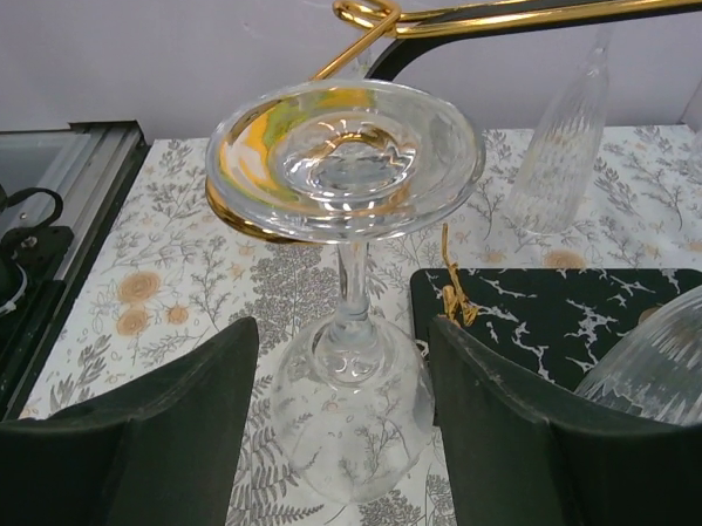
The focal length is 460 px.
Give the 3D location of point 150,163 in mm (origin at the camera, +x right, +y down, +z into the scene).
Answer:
(-250, -124, 570)

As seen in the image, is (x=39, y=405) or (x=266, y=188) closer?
(x=266, y=188)

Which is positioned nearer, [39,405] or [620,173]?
[39,405]

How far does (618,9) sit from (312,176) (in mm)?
151

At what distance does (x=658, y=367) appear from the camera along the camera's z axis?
0.203 metres

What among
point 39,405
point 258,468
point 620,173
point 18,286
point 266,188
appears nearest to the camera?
point 266,188

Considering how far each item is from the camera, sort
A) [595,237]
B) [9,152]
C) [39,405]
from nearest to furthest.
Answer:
[39,405], [595,237], [9,152]

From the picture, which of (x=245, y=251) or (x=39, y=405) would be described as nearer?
(x=39, y=405)

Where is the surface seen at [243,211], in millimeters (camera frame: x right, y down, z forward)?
(-25, -12, 108)

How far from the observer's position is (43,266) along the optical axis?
446 mm

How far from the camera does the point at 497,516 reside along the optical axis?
0.080 meters

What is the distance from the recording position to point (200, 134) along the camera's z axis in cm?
64.0

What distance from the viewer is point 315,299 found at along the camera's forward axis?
41.7 cm

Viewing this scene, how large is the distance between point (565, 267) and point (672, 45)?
0.354 m

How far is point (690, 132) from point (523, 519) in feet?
2.293

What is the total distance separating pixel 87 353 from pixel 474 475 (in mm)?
380

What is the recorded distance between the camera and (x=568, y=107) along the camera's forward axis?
1.015ft

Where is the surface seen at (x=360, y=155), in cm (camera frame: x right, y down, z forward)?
(0.2, -2.8, 12.1)

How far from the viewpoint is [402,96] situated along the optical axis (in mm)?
133

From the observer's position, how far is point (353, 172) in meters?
0.116

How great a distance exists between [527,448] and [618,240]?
0.466 metres

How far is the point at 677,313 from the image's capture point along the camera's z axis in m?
0.195

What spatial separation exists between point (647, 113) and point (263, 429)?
64.4cm
